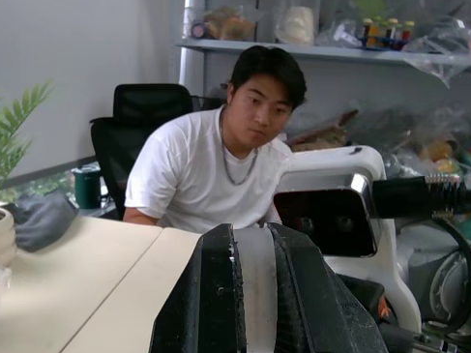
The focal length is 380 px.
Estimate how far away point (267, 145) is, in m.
1.108
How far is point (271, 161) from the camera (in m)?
1.111
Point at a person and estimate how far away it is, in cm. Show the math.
Position in the image: (221, 159)
Edge pixels: (159, 126), (291, 152)
Size in pixels = sqrt((291 - 159)**2 + (152 - 126)**2) = 135 px
True size ~ 40.3 cm
Depth = focal length * true size / size in pixels = 380 * 40.3 / 135 = 113.4 cm
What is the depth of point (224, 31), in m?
1.498
